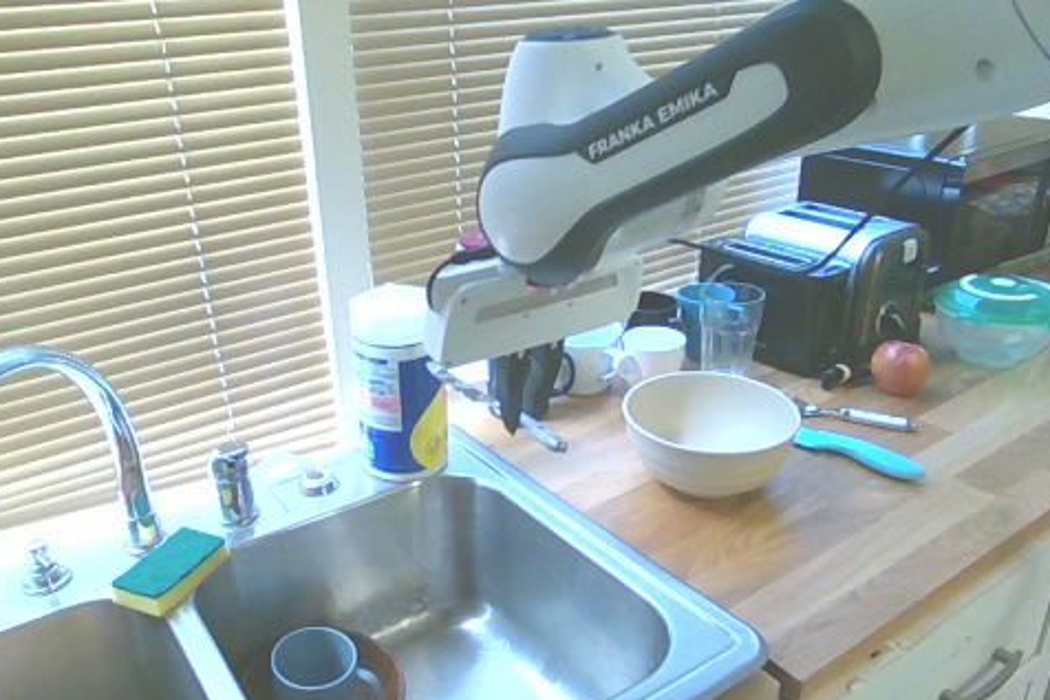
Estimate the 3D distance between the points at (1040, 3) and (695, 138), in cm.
14.6
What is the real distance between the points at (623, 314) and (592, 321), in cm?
3.3
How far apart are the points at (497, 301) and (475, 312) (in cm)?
2.0
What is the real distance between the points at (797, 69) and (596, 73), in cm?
20.8
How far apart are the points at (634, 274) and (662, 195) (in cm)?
28.3
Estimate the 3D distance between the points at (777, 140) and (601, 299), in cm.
33.7
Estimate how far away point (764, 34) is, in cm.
40.8
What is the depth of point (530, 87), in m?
0.602
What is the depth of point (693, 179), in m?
0.447
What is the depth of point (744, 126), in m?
0.422
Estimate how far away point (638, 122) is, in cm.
45.8
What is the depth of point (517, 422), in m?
0.786
